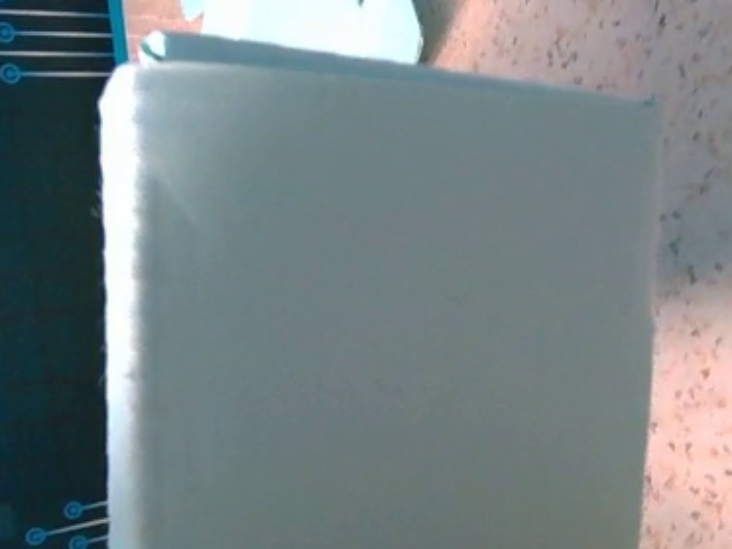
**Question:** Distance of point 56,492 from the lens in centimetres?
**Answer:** About 74.8 cm

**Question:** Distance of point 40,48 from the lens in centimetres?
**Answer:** About 74.2 cm

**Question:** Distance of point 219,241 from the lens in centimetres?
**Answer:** About 5.2 cm

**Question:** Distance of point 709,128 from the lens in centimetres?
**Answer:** About 18.8 cm

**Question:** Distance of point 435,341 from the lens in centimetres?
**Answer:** About 5.5 cm

